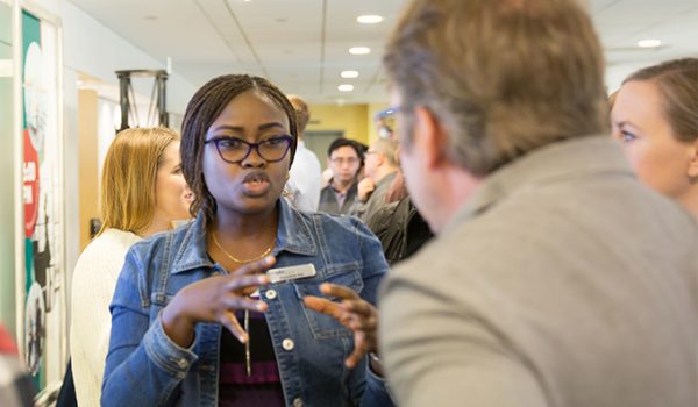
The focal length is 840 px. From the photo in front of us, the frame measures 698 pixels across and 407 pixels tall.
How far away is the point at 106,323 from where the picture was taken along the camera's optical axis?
222 centimetres

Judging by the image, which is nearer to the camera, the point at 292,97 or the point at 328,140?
the point at 292,97

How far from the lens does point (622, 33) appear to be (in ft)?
31.6

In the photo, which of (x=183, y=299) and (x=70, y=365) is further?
(x=70, y=365)

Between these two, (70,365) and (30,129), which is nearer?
(70,365)

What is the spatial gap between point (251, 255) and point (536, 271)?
3.31 ft

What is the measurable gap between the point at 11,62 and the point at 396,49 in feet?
13.0

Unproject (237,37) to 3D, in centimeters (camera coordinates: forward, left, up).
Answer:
(937, 124, 185)

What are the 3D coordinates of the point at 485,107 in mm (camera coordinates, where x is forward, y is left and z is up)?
(853, -139, 97)

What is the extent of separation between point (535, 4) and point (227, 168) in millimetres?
913

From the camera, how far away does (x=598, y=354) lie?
2.53ft

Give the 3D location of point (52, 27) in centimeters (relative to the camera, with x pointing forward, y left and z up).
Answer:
(522, 184, 110)

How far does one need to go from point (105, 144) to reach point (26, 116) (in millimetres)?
4716

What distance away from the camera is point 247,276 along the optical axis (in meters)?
1.28

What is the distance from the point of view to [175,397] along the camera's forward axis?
1562mm

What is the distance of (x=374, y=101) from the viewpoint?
18984 millimetres

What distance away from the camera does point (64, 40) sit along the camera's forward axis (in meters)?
6.79

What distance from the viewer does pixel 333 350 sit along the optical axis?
5.16 feet

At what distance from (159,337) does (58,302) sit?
13.0 ft

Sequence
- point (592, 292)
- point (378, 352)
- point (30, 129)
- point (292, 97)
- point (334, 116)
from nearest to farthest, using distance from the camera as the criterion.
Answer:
1. point (592, 292)
2. point (378, 352)
3. point (292, 97)
4. point (30, 129)
5. point (334, 116)

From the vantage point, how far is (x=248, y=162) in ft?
5.43

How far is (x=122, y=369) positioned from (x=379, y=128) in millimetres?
2112

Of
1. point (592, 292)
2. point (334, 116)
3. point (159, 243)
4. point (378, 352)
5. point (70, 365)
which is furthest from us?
point (334, 116)
